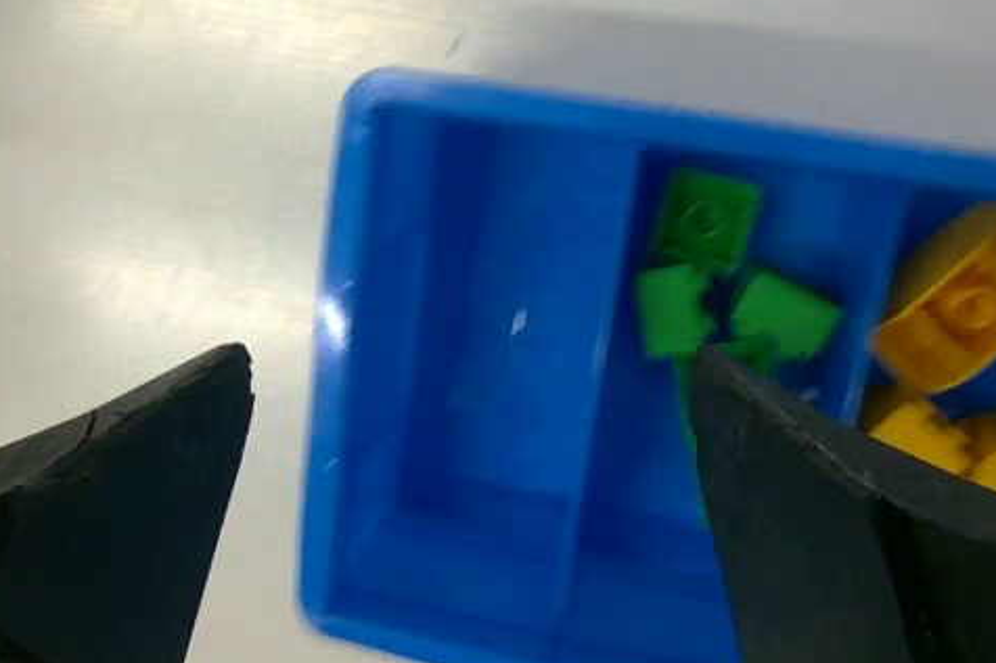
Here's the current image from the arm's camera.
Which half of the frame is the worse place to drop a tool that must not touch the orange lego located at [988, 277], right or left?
Right.
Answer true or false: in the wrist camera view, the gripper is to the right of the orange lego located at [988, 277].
False.
